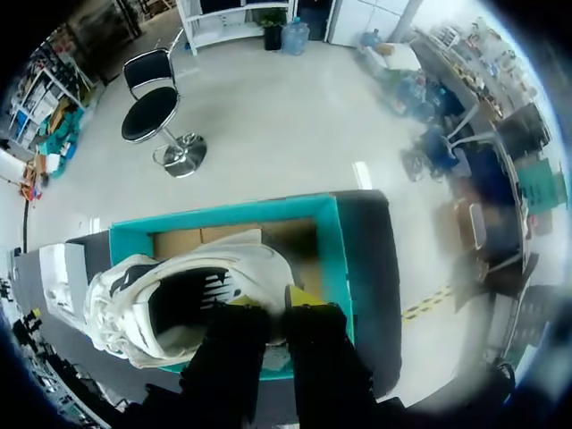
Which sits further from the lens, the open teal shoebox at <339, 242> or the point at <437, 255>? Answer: I think the point at <437, 255>.
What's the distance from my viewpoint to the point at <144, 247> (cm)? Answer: About 34.5 cm from the camera.
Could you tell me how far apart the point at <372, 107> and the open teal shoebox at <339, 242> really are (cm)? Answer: Close to 171.4 cm.
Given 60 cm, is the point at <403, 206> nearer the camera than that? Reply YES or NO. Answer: NO.
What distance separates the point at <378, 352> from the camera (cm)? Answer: It's 36.5 cm away.
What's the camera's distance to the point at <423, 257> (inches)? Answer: 45.4 in from the camera.
